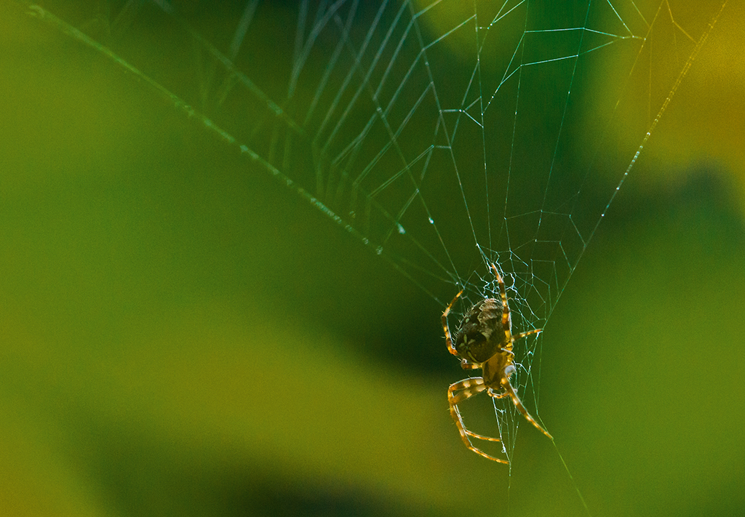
The z-distance from the camera to the spider is 9 cm.
